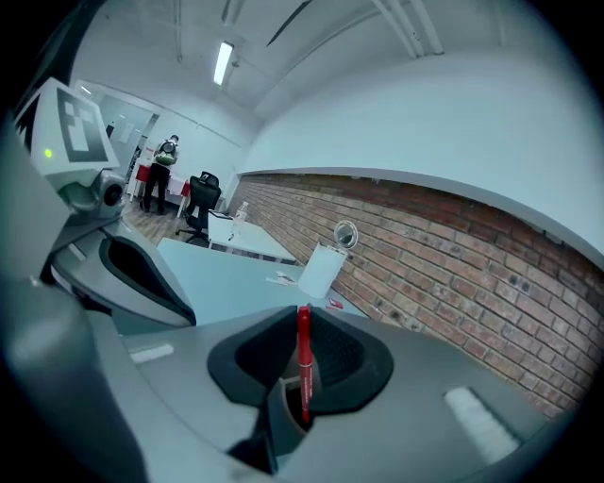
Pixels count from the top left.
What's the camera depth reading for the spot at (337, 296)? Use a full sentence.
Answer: The spot at (337, 296) sits 67.1 centimeters from the camera.
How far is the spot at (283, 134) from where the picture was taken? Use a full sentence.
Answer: The picture puts the spot at (283, 134) at a depth of 170.4 centimeters.
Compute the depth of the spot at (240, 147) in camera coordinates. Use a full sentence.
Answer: In camera coordinates, the spot at (240, 147) has a depth of 326.0 centimeters.
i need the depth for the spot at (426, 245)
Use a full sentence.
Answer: The depth of the spot at (426, 245) is 48.9 centimeters.
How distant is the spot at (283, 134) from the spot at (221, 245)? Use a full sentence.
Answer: The segment joining the spot at (221, 245) and the spot at (283, 134) has a length of 180.9 centimeters.
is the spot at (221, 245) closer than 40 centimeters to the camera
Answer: no
